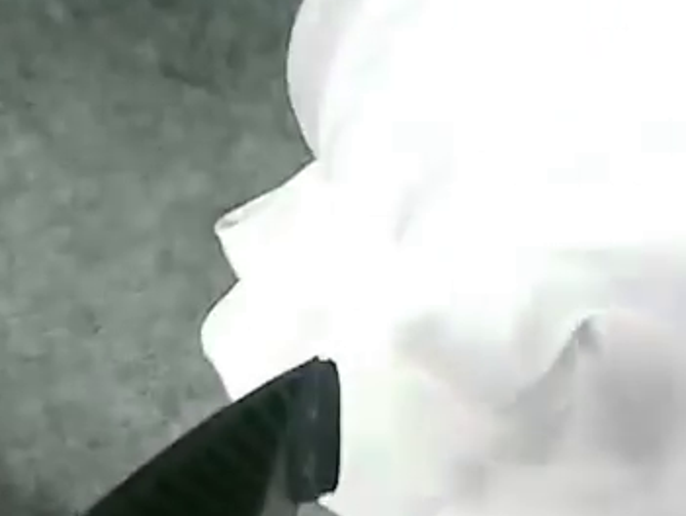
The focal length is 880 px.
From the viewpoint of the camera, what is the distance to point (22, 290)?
23.7 cm

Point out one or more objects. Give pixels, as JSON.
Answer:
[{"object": "white shirt", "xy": [647, 167]}]

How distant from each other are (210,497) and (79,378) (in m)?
0.153

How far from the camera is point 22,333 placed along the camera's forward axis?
242 millimetres

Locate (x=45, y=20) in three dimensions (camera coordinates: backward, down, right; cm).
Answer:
(-20.9, -5.5, -6.8)

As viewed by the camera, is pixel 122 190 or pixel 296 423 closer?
pixel 296 423

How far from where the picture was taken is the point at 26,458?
0.257 metres

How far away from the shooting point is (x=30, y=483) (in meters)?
0.260

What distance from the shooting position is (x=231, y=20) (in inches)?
8.15

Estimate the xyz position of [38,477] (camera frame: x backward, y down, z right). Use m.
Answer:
(-0.259, 0.062, -0.086)

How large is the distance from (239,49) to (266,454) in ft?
0.404

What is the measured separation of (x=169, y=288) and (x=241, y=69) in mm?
61

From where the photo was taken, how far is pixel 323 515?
0.855 feet

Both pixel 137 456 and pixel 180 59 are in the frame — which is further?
pixel 137 456

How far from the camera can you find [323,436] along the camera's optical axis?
12.5 centimetres

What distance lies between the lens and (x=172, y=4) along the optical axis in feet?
0.676

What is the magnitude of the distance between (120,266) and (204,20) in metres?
0.068
